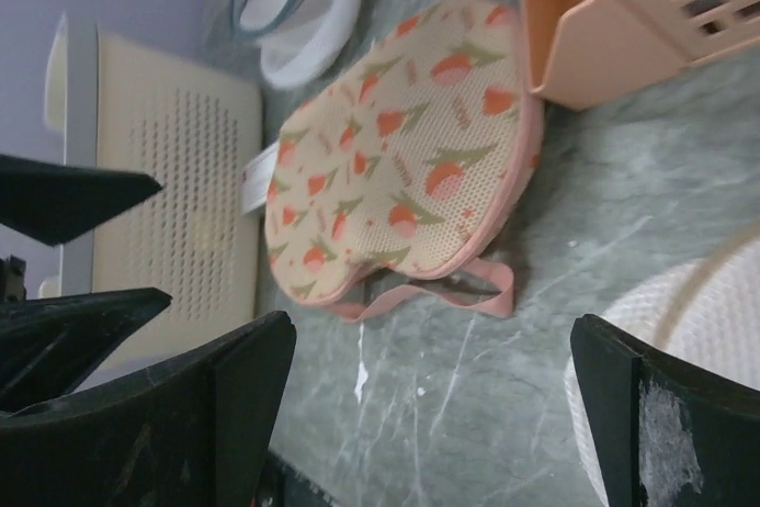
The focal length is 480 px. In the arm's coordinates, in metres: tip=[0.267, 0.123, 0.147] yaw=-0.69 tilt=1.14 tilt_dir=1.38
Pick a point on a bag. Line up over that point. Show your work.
Bag: pixel (408, 154)
Spot straight below the gripper: (636, 306)
Error right in the image: about -0.115 m
Error up in the image: about 0.092 m
Image right, in the arm's axes = (cos(yaw), sin(yaw)) = (cos(-0.69), sin(-0.69)) = (0.771, -0.637)
Image up, in the arm's axes = (-sin(yaw), cos(yaw)) = (0.637, 0.771)
Move = error right * image right + error up * image up = -0.115 * (0.771, -0.637) + 0.092 * (0.637, 0.771) = (-0.030, 0.144) m
New position = tip + move = (0.267, 0.123) + (-0.030, 0.144) = (0.237, 0.267) m
Distance to move = sqrt((-0.030)^2 + 0.144^2) = 0.147 m
Lined up before the move (within 0.02 m)? 0.147 >= 0.02, so no
